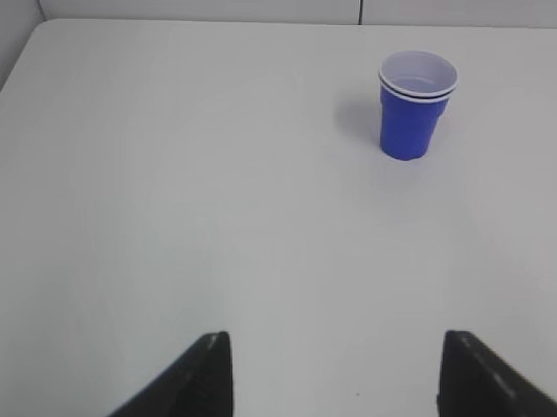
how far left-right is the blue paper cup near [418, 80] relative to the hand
right 8.6 centimeters
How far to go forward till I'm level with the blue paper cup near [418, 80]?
43.4 centimeters
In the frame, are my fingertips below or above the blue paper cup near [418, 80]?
below
